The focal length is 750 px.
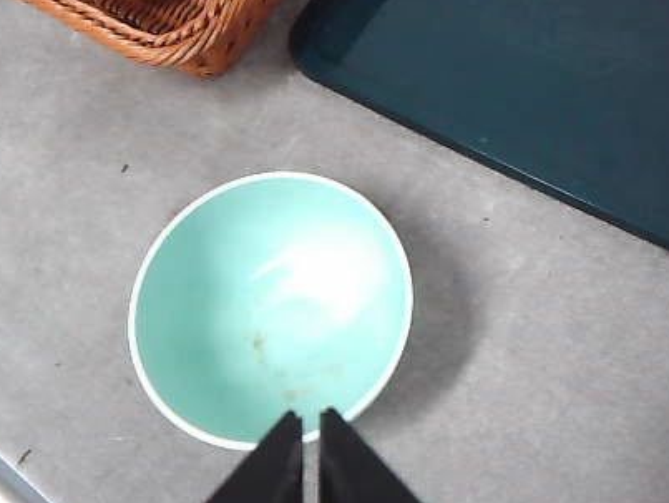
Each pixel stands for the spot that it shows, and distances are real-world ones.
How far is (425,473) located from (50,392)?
7.36 inches

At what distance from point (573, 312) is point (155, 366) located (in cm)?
18.3

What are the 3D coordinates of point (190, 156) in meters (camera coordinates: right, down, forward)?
(-0.079, -0.052, 0.406)

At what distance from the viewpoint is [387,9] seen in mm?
414

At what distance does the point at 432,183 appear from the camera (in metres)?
0.373

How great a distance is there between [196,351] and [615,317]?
0.186m

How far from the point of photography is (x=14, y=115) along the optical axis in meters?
0.440

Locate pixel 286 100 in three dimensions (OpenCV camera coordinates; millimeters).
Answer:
(-26, -83, 408)

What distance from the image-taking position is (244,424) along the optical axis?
31.6 cm

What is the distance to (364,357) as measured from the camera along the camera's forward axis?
0.337 meters

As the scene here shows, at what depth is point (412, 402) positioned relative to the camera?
334 millimetres

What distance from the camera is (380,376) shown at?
0.976 feet

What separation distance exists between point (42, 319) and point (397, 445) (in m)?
0.194

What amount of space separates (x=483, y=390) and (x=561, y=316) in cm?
4.8

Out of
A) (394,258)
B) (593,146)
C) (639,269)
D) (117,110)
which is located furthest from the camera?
(117,110)

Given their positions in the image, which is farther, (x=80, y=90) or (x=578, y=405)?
(x=80, y=90)

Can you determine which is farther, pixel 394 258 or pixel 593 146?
pixel 593 146

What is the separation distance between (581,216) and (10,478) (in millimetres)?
298

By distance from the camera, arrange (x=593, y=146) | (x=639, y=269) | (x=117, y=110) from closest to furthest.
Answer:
(x=639, y=269) < (x=593, y=146) < (x=117, y=110)

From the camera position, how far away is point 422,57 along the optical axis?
1.303 feet

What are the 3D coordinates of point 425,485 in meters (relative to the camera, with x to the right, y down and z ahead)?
(0.039, 0.099, 0.319)

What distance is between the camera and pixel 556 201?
0.356 m
